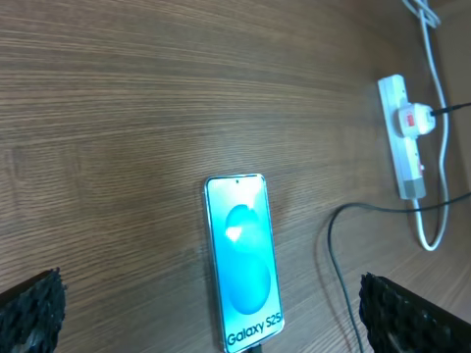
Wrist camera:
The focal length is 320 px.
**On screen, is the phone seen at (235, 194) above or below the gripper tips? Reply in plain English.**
In the photo, the phone seen at (235, 194) is above the gripper tips.

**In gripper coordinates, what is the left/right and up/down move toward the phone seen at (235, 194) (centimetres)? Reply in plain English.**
Move 1.6 centimetres to the right and 6.4 centimetres down.

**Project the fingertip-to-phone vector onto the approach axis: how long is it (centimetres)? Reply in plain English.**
It's 17.3 centimetres.

